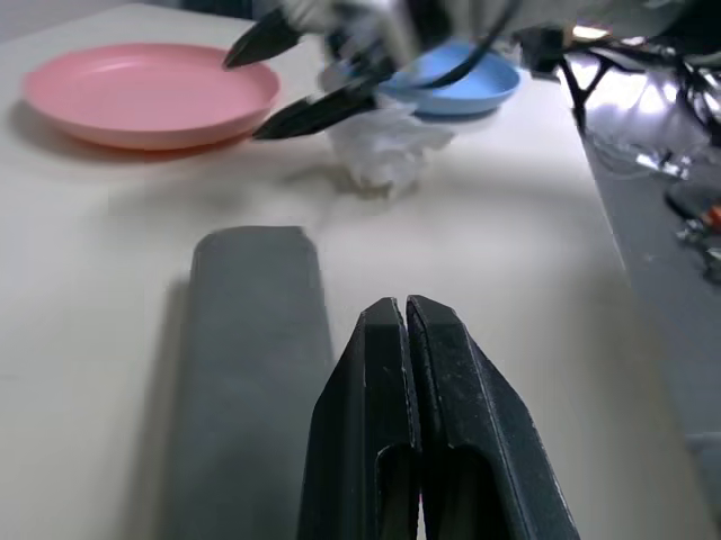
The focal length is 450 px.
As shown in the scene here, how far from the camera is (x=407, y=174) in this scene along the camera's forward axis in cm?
29.2

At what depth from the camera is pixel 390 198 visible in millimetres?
297

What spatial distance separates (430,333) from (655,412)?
0.568 ft

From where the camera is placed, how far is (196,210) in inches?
10.46

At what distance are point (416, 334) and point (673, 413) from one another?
0.179 meters

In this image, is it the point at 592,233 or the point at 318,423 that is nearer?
the point at 318,423

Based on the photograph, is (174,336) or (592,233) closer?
(174,336)

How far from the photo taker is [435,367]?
68 mm

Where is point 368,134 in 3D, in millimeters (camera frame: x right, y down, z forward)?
(5, -89, 286)

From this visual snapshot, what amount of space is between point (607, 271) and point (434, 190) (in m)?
0.122

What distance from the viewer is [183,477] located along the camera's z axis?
5.00 inches

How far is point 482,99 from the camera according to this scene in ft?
1.359

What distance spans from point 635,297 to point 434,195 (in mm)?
138

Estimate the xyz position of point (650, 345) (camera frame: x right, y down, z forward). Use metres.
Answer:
(0.147, 0.037, 0.222)

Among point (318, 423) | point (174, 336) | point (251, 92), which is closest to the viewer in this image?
point (318, 423)

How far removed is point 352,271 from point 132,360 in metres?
0.113

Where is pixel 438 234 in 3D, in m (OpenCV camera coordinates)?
(0.048, -0.024, 0.274)

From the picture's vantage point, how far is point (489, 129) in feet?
1.333

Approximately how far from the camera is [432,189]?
0.312 m

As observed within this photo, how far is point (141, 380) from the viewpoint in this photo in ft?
0.582

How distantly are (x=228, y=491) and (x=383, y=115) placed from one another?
0.244 meters

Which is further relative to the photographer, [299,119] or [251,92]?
[251,92]

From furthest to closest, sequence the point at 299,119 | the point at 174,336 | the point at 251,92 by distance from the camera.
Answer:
1. the point at 251,92
2. the point at 299,119
3. the point at 174,336
